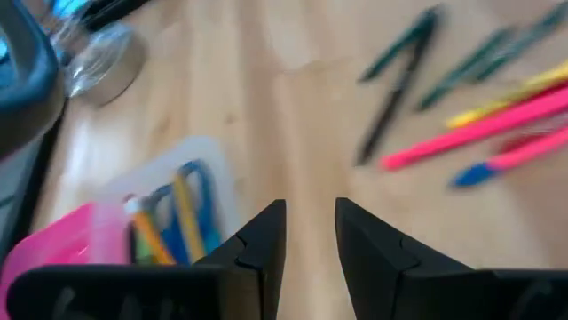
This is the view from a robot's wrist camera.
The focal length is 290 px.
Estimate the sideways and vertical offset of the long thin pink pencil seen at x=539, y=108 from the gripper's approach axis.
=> 14.4 cm right / 2.8 cm up
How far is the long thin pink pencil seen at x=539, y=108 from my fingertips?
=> About 16.6 cm
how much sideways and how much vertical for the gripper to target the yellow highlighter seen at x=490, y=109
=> 12.3 cm right / 2.5 cm up
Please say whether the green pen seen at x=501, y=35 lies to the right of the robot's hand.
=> Yes
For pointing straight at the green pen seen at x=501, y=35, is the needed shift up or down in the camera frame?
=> Up
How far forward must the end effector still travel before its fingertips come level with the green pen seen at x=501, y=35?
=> About 13.1 cm
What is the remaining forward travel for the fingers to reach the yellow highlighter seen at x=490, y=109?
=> About 9.0 cm
